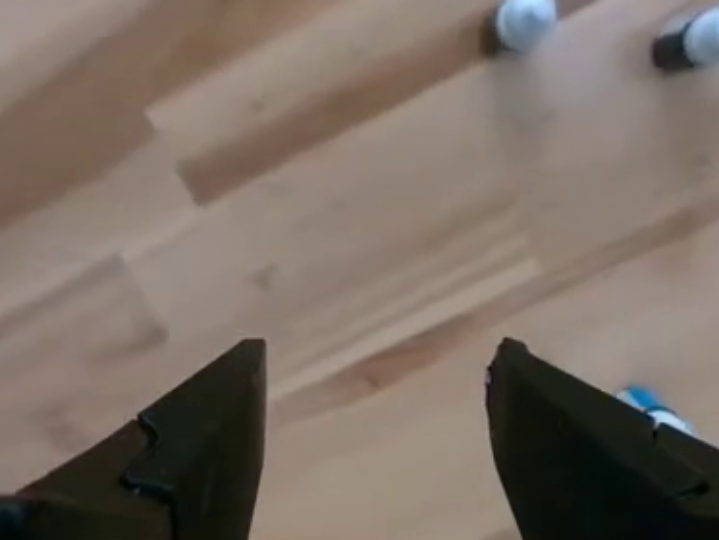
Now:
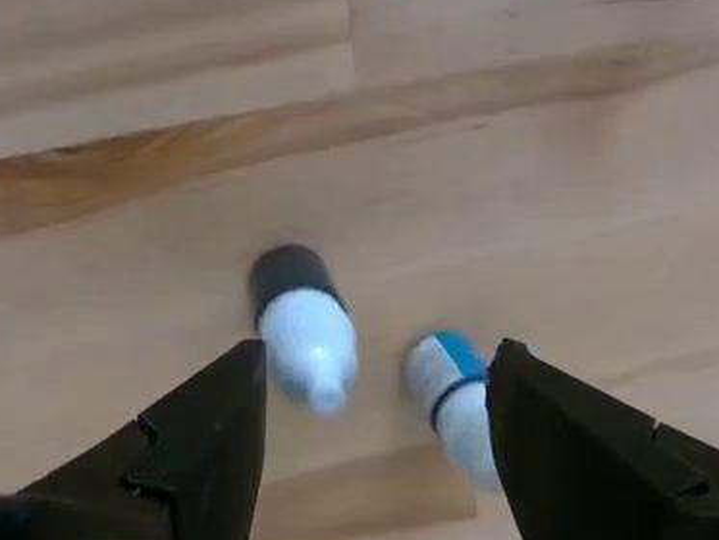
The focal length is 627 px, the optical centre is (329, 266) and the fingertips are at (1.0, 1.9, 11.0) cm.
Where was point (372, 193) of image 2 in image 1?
[561, 329]
